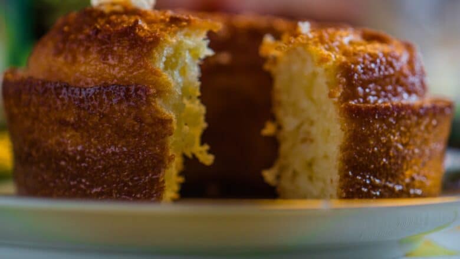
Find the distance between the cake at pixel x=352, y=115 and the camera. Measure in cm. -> 33.4
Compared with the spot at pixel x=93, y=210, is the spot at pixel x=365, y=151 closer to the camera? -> nope
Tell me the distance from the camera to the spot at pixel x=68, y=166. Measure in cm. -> 34.0
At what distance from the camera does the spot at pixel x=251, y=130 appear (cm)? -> 43.2
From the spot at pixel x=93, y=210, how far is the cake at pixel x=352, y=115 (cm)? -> 13.0
